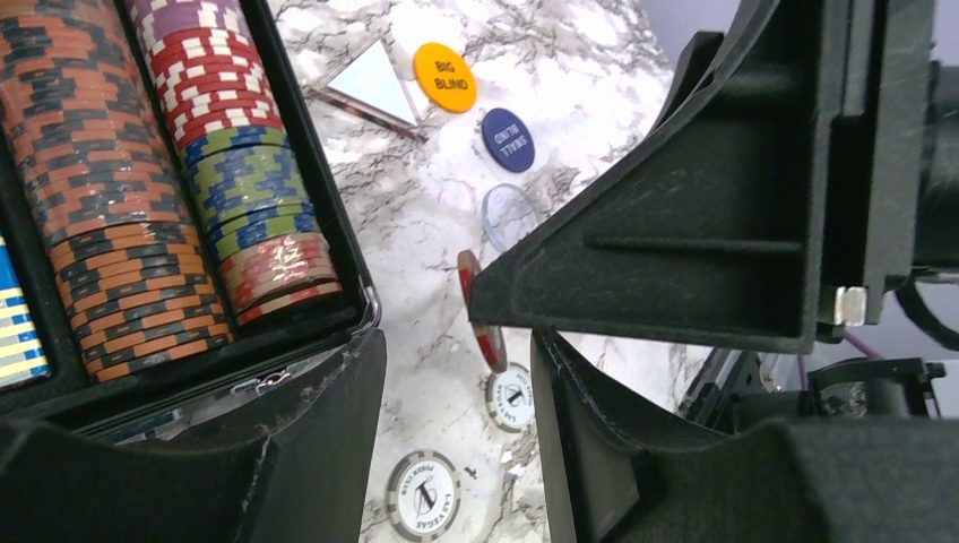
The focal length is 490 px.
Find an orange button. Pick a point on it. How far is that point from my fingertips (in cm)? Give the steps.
Where the fingertips would meet: at (459, 339), depth ≈ 14.9 cm
Orange button: at (445, 76), depth ≈ 31.6 cm
Forward = object depth - fingertip depth = 31.6 - 14.9 = 16.7 cm
Right of the fingertips ≈ -1.8 cm
Down from the fingertips ≈ -14.9 cm
Distance = √(forward² + right² + down²) = √(16.7² + (-1.8)² + (-14.9)²) = 22.5 cm
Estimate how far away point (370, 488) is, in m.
0.217
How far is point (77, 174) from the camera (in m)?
0.140
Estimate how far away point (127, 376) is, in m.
0.137
